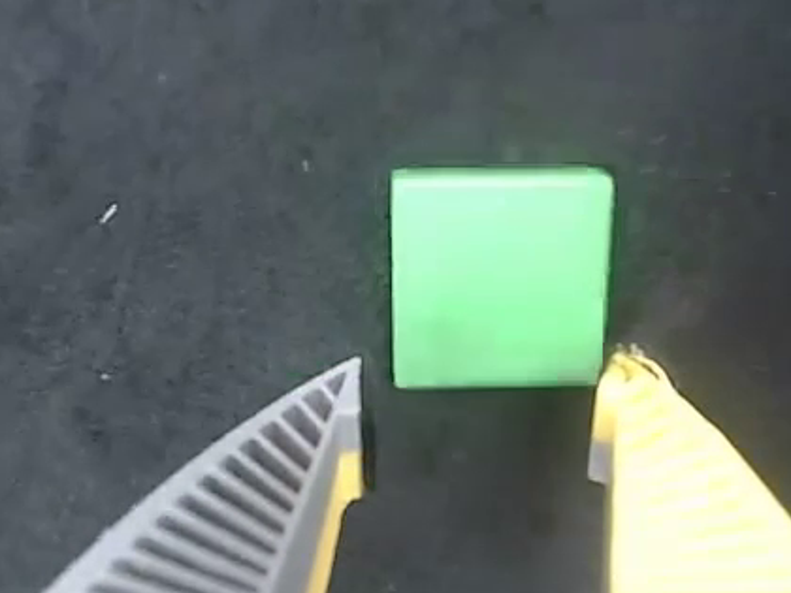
Operator: Report the depth value at the green square. Answer in inches. Roughly is fine. Format: JSON
Robot: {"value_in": 5}
Operator: Tell me if the green square would slide into a 3.2 in opening without touching the sides. Format: JSON
Robot: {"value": true}
